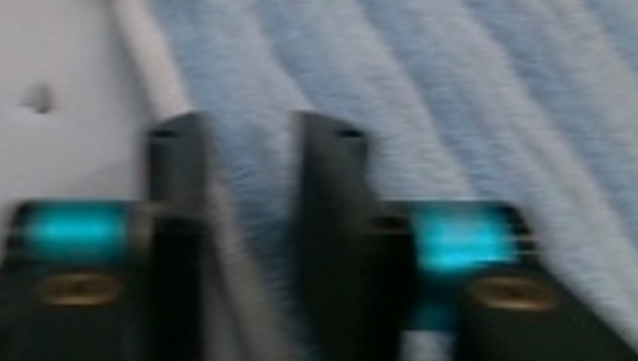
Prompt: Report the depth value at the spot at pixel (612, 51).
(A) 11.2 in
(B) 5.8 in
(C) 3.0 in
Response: B

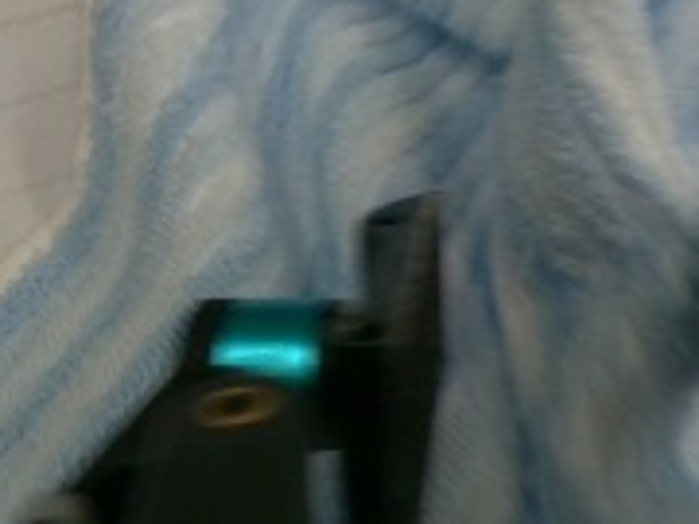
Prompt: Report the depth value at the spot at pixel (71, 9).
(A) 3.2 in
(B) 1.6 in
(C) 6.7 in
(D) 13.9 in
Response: C

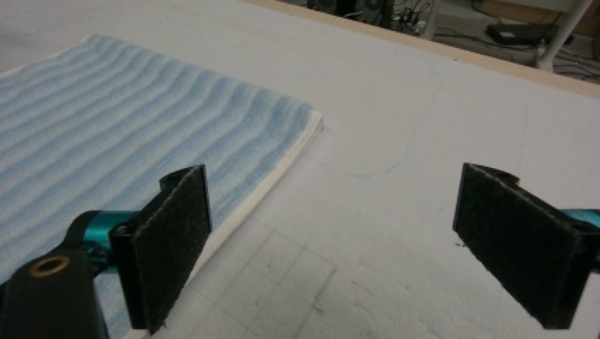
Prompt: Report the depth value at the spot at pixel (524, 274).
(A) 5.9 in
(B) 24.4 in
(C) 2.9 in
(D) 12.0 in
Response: C

